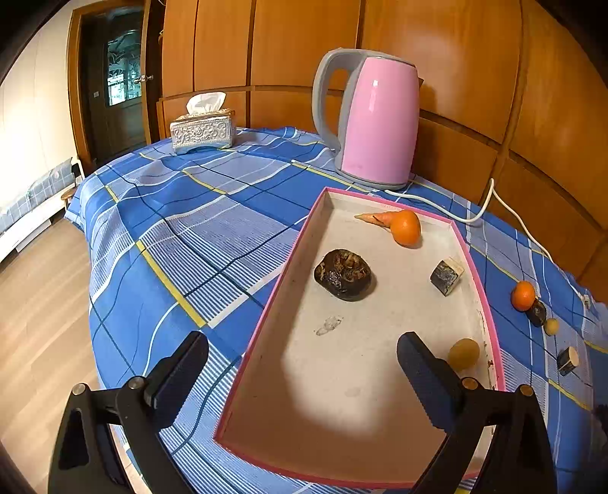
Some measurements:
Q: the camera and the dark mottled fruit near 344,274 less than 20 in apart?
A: yes
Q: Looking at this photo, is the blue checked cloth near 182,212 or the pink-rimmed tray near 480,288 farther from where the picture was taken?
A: blue checked cloth
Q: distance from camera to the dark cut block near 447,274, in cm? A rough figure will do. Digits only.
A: 19
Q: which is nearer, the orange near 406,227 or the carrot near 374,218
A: orange
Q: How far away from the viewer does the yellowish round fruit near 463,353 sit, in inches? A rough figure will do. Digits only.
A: 6
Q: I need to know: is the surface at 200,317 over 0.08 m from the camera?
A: yes
